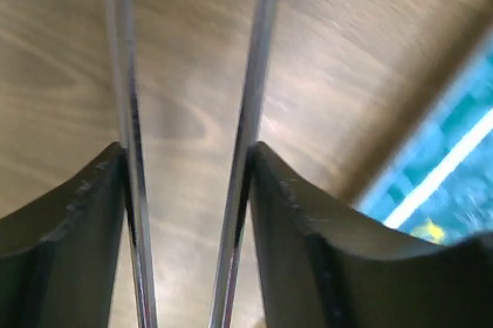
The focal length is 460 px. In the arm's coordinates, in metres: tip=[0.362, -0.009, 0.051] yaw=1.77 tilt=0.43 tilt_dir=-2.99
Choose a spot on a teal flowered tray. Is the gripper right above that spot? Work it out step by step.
Teal flowered tray: at (481, 165)
Where the gripper would land: (186, 100)
Error right in the picture ≈ 0.127 m
Error up in the picture ≈ -0.032 m
Picture right, in the arm's axes = (cos(yaw), sin(yaw)) = (cos(1.77), sin(1.77)) = (-0.198, 0.980)
Picture up, in the arm's axes = (-sin(yaw), cos(yaw)) = (-0.980, -0.198)
Move = error right × picture right + error up × picture up = 0.127 × (-0.198, 0.980) + (-0.032) × (-0.980, -0.198) = (0.006, 0.131) m
Target = tip + move = (0.362, -0.009) + (0.006, 0.131) = (0.368, 0.122) m
Length of the move = √(0.006² + 0.131²) = 0.131 m
Lined up (within 0.02 m)? 0.131 ≥ 0.02, so no
